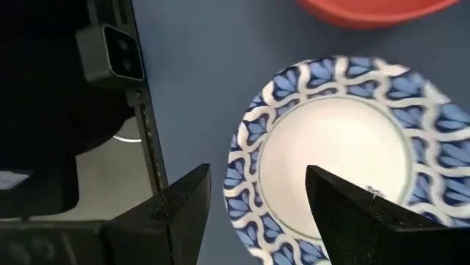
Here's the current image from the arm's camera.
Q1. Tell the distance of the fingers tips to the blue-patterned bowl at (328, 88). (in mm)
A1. 114 mm

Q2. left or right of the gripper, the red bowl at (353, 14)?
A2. Right

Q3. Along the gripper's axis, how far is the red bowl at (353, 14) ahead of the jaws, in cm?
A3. 6.0 cm

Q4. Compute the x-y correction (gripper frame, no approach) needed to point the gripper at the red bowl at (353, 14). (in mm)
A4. Right by 59 mm, then up by 73 mm

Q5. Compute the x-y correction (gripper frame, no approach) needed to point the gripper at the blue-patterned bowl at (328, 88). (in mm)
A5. Right by 62 mm, then up by 23 mm

